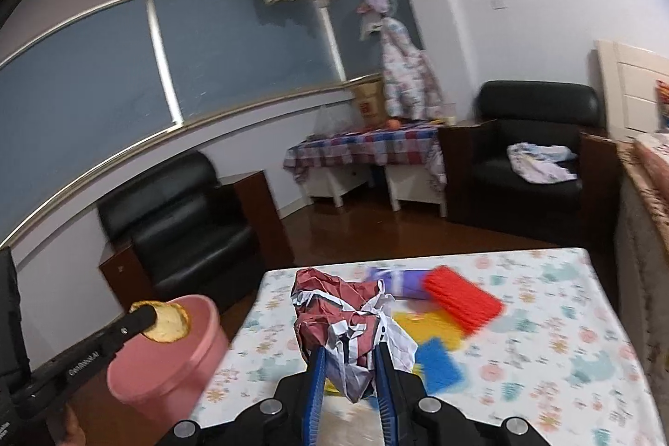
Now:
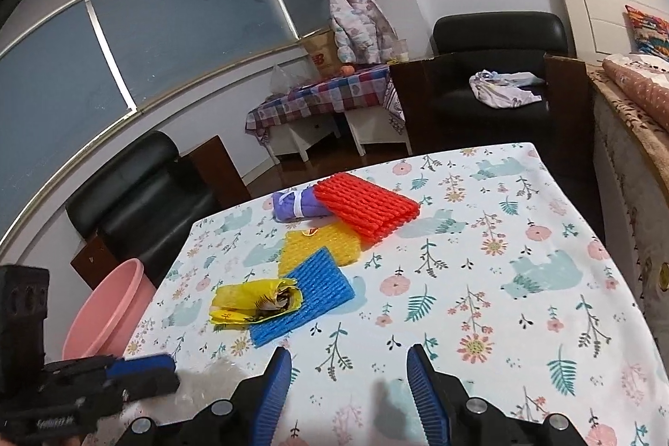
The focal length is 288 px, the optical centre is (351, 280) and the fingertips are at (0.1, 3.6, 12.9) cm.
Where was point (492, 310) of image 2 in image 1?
[559, 395]
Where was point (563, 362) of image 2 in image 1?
[601, 430]
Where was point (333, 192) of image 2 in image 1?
[439, 286]
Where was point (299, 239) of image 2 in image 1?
[406, 322]
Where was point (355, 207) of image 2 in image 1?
[458, 302]
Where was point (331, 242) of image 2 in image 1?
[439, 331]
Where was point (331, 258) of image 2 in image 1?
[443, 346]
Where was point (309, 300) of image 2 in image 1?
[429, 381]
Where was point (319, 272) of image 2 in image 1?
[435, 357]
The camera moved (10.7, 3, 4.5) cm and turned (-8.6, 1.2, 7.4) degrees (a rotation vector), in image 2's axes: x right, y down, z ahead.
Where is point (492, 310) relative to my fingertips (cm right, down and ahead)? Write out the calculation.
In image 1: (559, 395)
Lens distortion: too large to triangulate
Depth by eye ≈ 17.0 cm
Right of the camera ≈ 9.2 cm
Down from the camera ≈ 1.9 cm
Offset = (right, down, depth) - fingertips = (9.2, 1.9, 17.0) - (0.1, 3.6, 12.9) = (9.1, -1.7, 4.1) cm
Between the fingers? no
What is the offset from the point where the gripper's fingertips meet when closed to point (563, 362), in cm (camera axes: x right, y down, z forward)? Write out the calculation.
In image 1: (601, 430)
Lens distortion: too large to triangulate
Depth by eye ≈ 12.7 cm
Right of the camera ≈ 12.2 cm
Down from the camera ≈ 4.7 cm
Offset = (right, down, depth) - fingertips = (12.2, 4.7, 12.7) - (0.1, 3.6, 12.9) = (12.1, 1.1, -0.2) cm
Between the fingers? no
